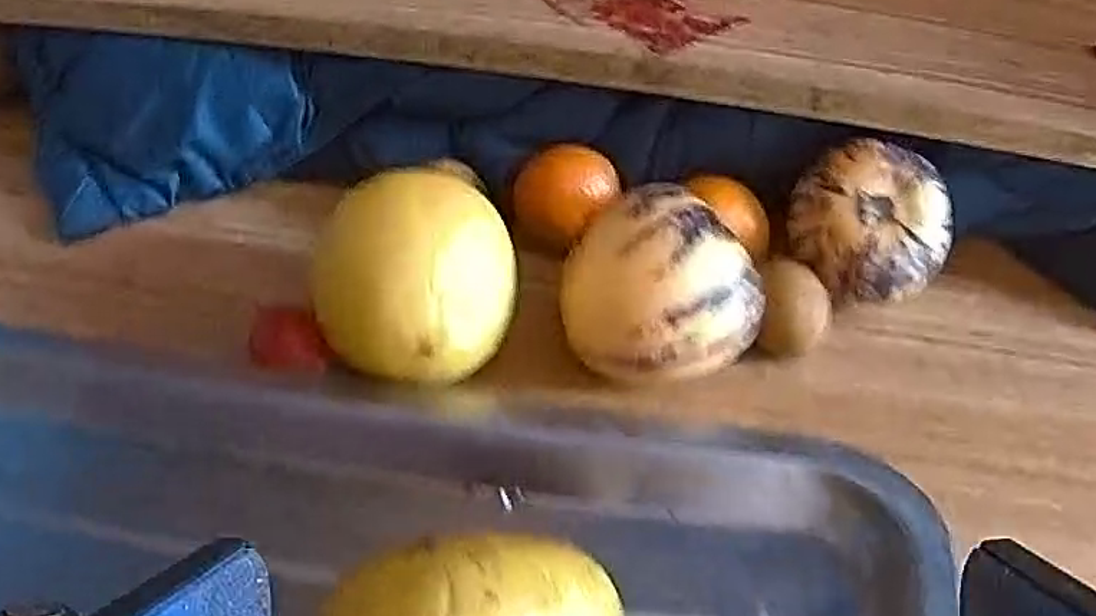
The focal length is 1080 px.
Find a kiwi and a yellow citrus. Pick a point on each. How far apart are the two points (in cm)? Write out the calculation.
Kiwi: pixel (796, 306), depth ≈ 30.4 cm
Yellow citrus: pixel (411, 274), depth ≈ 27.1 cm
Offset in the image plane ≈ 10.4 cm
Depth offset = 30.4 − 27.1 = 3.3 cm
Total distance = √(offset in the image plane² + depth offset²) = √(10.4² + 3.3²) = 10.9 cm
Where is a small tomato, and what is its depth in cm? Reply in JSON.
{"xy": [290, 336], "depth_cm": 28.0}
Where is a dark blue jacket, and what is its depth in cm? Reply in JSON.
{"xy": [170, 134], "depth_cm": 33.4}
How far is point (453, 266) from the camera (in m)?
0.272
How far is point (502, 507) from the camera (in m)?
0.262
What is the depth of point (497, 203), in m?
0.351
